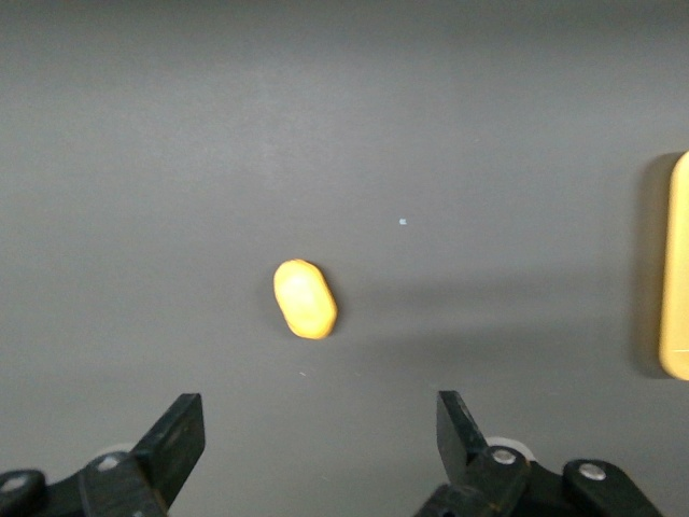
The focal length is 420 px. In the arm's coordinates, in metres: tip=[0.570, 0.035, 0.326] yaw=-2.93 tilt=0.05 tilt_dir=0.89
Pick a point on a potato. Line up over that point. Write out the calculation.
Potato: at (305, 301)
Going straight down, the gripper lands at: (351, 281)
Offset right in the picture ≈ -0.047 m
Offset up in the picture ≈ -0.011 m
Picture right, in the arm's axes = (cos(yaw), sin(yaw)) = (cos(-2.93), sin(-2.93)) = (-0.978, -0.210)
Picture up, in the arm's axes = (-sin(yaw), cos(yaw)) = (0.210, -0.978)
Move = offset right * picture right + offset up * picture up = -0.047 * (-0.978, -0.210) + (-0.011) * (0.210, -0.978) = (0.044, 0.021) m
Goal = tip + move = (0.570, 0.035) + (0.044, 0.021) = (0.614, 0.056) m
Distance to move = sqrt(0.044^2 + 0.021^2) = 0.049 m
Lined up before the move (within 0.02 m)? 0.049 >= 0.02, so no
